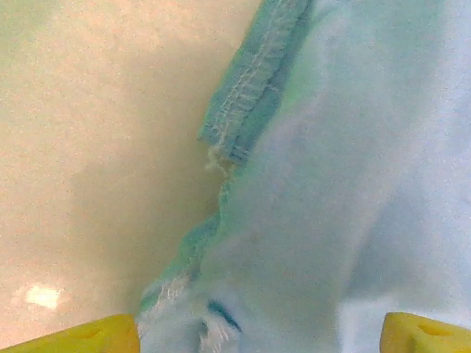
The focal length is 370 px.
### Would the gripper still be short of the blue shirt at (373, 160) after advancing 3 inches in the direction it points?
no

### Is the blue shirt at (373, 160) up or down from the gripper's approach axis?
up

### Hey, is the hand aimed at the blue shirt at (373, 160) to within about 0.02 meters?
no

